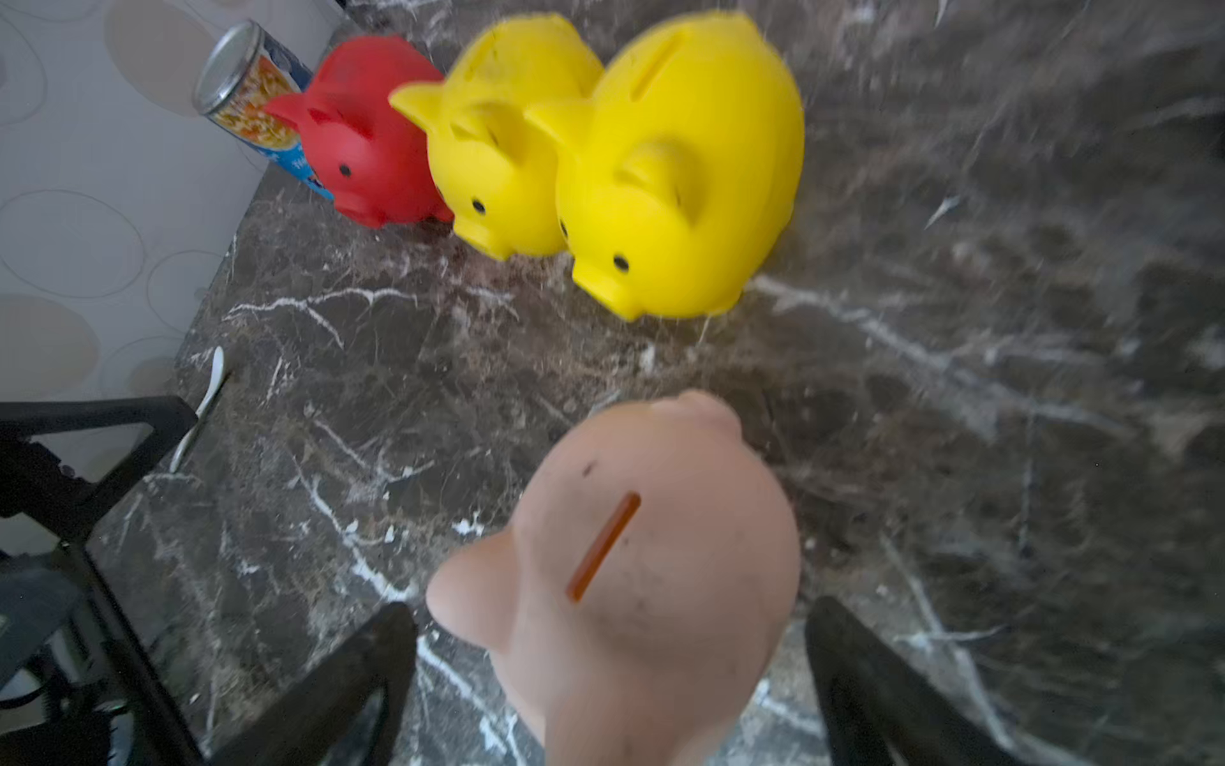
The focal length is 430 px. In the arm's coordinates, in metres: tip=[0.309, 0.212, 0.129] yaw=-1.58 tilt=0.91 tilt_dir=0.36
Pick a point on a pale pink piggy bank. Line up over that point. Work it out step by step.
Pale pink piggy bank: pixel (653, 514)
Spot straight below the gripper: (645, 615)
Gap right in the image ≈ 0.003 m
Gap up in the image ≈ 0.024 m
Image right, in the arm's axes = (cos(yaw), sin(yaw)) = (cos(-1.58), sin(-1.58)) = (-0.009, -1.000)
Image up, in the arm's axes = (-sin(yaw), cos(yaw)) = (1.000, -0.009)
Move = gap right * image right + gap up * image up = 0.003 * (-0.009, -1.000) + 0.024 * (1.000, -0.009) = (0.024, -0.003) m
New position = tip + move = (0.309, 0.212) + (0.024, -0.003) = (0.333, 0.209) m
Length of the move = sqrt(0.024^2 + (-0.003)^2) = 0.024 m
Lined up before moving (within 0.02 m)? 0.024 >= 0.02, so no
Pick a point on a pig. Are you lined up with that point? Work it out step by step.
Pig: pixel (363, 150)
Spot straight below the gripper: (645, 615)
Gap right in the image ≈ -0.189 m
Gap up in the image ≈ 0.241 m
Image right, in the arm's axes = (cos(yaw), sin(yaw)) = (cos(-1.58), sin(-1.58)) = (-0.009, -1.000)
Image up, in the arm's axes = (-sin(yaw), cos(yaw)) = (1.000, -0.009)
Move = gap right * image right + gap up * image up = -0.189 * (-0.009, -1.000) + 0.241 * (1.000, -0.009) = (0.243, 0.187) m
New position = tip + move = (0.309, 0.212) + (0.243, 0.187) = (0.552, 0.399) m
Length of the move = sqrt(0.243^2 + 0.187^2) = 0.307 m
Lined up (within 0.02 m)? 0.307 >= 0.02, so no
